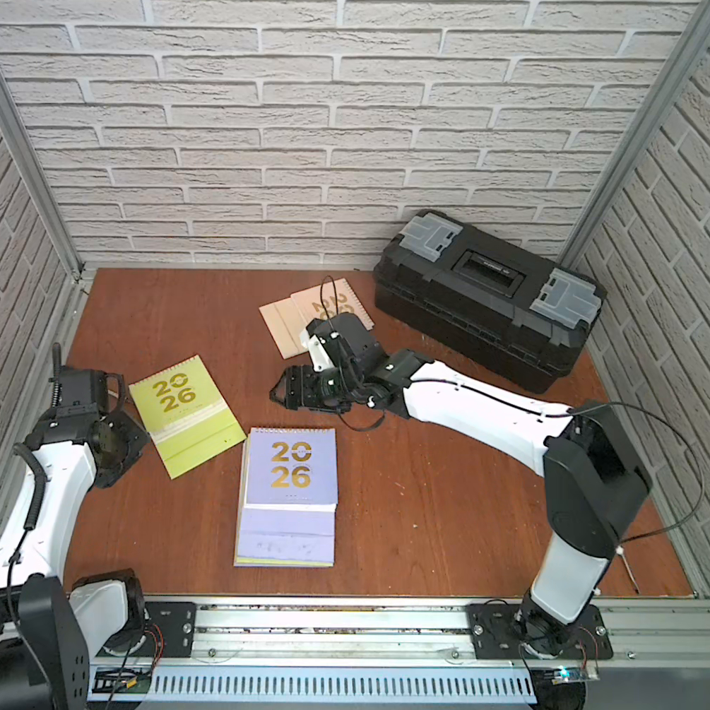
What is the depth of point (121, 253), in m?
1.250
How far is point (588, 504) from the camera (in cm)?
46.5
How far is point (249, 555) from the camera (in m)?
0.794
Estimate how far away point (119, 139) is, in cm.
101.7
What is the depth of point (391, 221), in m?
1.179
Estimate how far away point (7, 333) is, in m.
0.989
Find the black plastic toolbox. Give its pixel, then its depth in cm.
(520, 316), 92.8 cm
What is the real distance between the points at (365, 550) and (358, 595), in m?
0.067
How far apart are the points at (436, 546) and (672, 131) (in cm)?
84.8
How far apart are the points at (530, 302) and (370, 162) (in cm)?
42.4
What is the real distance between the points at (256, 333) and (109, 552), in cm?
50.4
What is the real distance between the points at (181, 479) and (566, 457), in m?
0.643
